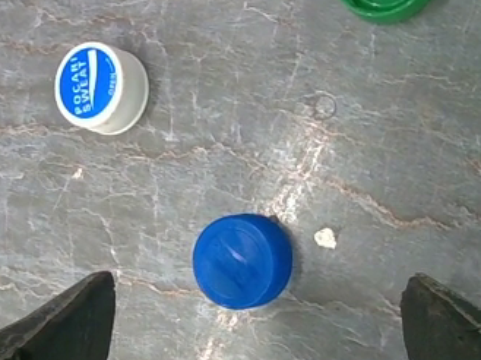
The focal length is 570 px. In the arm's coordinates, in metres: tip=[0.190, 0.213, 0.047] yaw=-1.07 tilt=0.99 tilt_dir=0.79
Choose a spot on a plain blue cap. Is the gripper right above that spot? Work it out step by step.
Plain blue cap: pixel (243, 253)
Spot straight below the gripper: (300, 279)
Gap right in the image ≈ -0.014 m
Gap up in the image ≈ 0.009 m
Image right, in the arm's axes = (cos(yaw), sin(yaw)) = (cos(-1.07), sin(-1.07)) = (0.480, -0.877)
Image up, in the arm's axes = (-sin(yaw), cos(yaw)) = (0.877, 0.480)
Move = gap right × image right + gap up × image up = -0.014 × (0.480, -0.877) + 0.009 × (0.877, 0.480) = (0.001, 0.017) m
Target = tip + move = (0.190, 0.213) + (0.001, 0.017) = (0.191, 0.230) m
Distance to move = √(0.001² + 0.017²) = 0.017 m
Lined up (within 0.02 m)? 0.017 < 0.02, so yes
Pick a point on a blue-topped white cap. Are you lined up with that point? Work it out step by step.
Blue-topped white cap: pixel (100, 90)
Spot straight below the gripper: (300, 279)
Gap right in the image ≈ -0.064 m
Gap up in the image ≈ 0.064 m
Image right, in the arm's axes = (cos(yaw), sin(yaw)) = (cos(-1.07), sin(-1.07)) = (0.480, -0.877)
Image up, in the arm's axes = (-sin(yaw), cos(yaw)) = (0.877, 0.480)
Move = gap right × image right + gap up × image up = -0.064 × (0.480, -0.877) + 0.064 × (0.877, 0.480) = (0.025, 0.087) m
Target = tip + move = (0.190, 0.213) + (0.025, 0.087) = (0.215, 0.300) m
Distance to move = √(0.025² + 0.087²) = 0.091 m
Lined up (within 0.02 m)? 0.091 ≥ 0.02, so no
